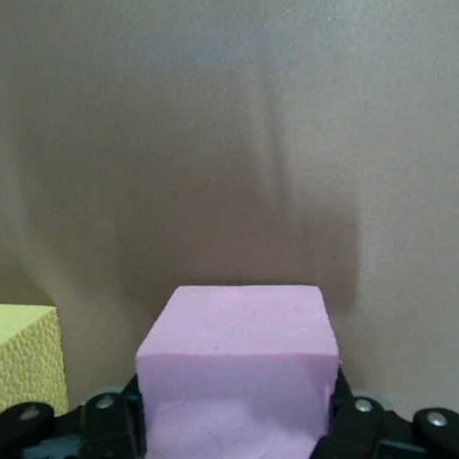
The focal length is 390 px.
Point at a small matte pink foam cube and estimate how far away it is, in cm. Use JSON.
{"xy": [238, 361], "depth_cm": 11.7}
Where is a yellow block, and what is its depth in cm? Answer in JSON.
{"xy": [3, 346], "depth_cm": 14.9}
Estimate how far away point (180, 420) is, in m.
0.121
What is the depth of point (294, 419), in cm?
12.2
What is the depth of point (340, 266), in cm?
17.3
